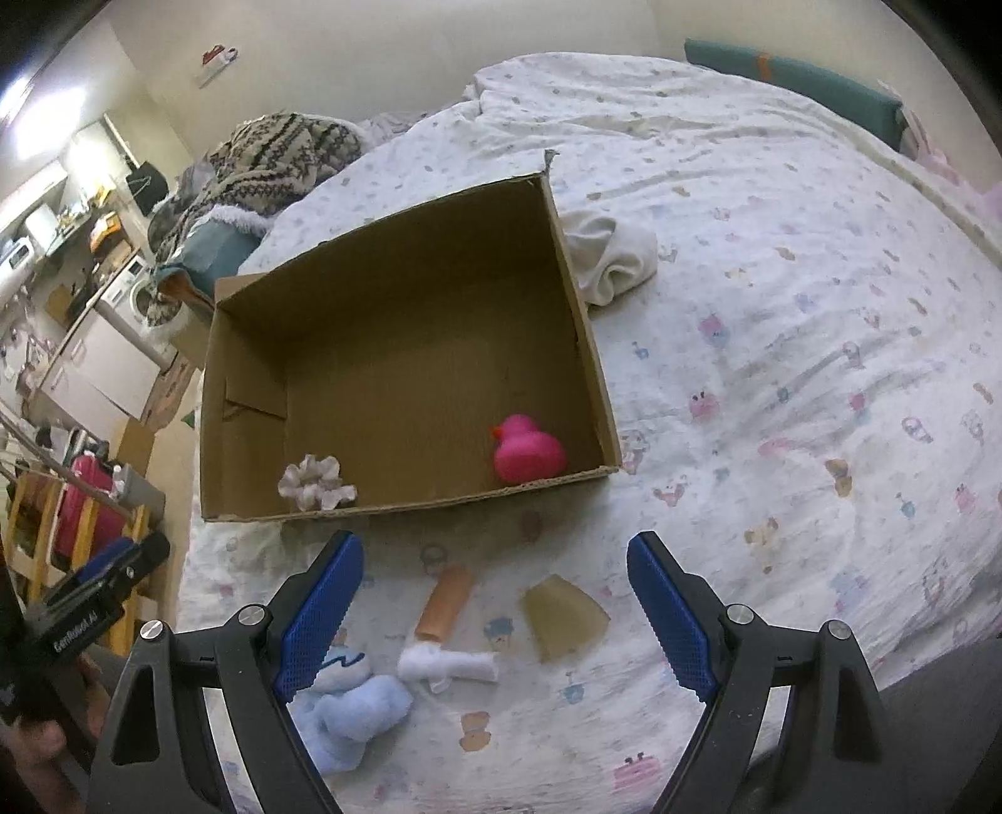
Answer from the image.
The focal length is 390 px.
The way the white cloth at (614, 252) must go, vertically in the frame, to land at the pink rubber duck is down.
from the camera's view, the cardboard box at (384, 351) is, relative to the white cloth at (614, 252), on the left.
